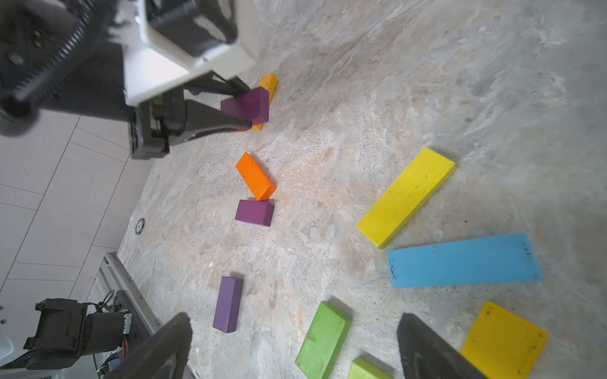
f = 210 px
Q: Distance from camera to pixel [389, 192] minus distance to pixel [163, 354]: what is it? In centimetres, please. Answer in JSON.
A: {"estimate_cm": 12.5}
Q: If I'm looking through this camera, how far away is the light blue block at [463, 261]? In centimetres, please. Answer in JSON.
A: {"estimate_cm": 15.5}
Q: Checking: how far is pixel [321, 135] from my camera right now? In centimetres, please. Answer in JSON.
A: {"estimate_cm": 28.4}
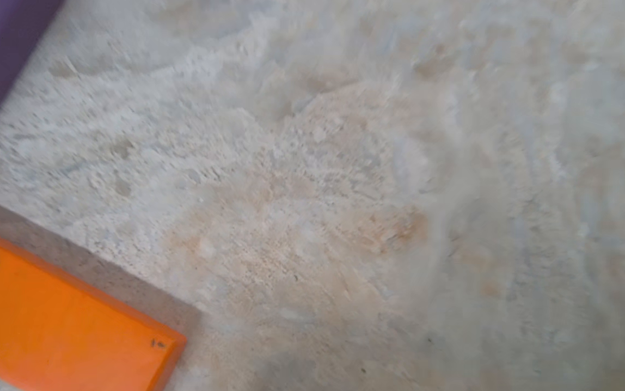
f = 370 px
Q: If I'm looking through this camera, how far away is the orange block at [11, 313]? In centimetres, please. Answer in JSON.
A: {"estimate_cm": 10.7}
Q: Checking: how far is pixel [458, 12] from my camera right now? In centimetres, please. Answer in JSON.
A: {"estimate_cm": 15.8}
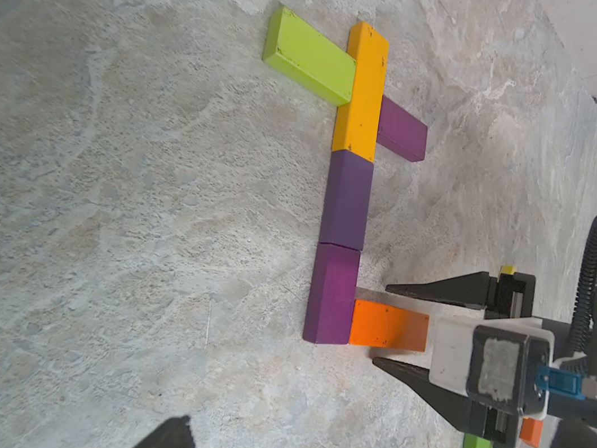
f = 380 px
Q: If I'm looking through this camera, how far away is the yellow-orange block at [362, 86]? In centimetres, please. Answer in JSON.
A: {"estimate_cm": 25.8}
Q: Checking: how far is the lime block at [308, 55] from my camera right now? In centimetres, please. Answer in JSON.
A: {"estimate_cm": 23.4}
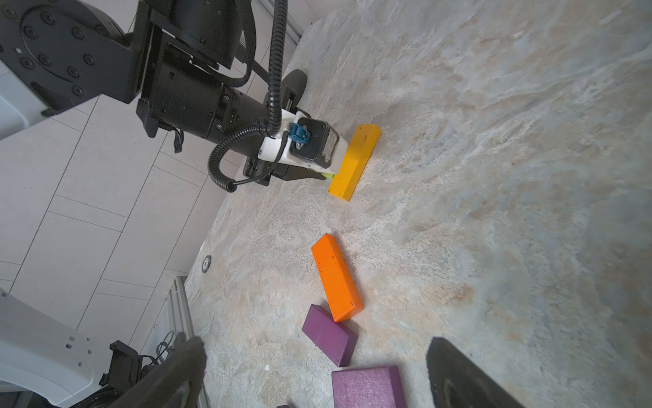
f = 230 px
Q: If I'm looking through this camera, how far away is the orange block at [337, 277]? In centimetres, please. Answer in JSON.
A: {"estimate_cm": 24.4}
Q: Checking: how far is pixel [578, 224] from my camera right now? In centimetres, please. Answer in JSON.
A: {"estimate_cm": 14.2}
